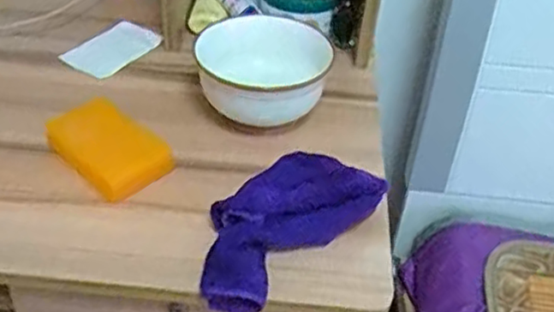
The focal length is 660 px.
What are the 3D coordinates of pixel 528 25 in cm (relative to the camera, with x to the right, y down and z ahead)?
(29.4, -15.3, 77.3)

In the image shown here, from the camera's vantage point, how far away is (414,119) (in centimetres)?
91.4

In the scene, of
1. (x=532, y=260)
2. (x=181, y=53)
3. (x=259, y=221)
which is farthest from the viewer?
(x=532, y=260)

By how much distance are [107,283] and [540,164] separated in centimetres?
63.4

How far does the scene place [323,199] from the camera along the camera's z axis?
0.51 metres

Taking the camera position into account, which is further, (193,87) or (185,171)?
(193,87)

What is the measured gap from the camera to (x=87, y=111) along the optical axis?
59.7 cm

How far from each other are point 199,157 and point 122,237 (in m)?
0.12

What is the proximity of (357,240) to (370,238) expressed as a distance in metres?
0.01

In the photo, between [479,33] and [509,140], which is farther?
[509,140]

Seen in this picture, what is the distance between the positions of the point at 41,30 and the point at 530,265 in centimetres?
65.9

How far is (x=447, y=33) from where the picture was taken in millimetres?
797

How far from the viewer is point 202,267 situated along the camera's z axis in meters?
0.49

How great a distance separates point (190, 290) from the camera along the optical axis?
488 millimetres

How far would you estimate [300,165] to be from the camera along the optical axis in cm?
51.6

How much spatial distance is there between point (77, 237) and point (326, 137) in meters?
0.26

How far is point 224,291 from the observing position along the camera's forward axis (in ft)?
1.55

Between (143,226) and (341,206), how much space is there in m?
0.16

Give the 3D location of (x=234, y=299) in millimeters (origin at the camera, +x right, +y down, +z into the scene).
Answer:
(-31, 103, 474)

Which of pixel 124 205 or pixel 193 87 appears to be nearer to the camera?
pixel 124 205

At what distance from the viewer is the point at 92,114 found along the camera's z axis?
1.954 feet

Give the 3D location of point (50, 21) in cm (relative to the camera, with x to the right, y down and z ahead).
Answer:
(-25.8, -15.3, 74.7)

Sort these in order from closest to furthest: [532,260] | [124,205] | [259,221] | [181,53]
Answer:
[259,221] → [124,205] → [181,53] → [532,260]
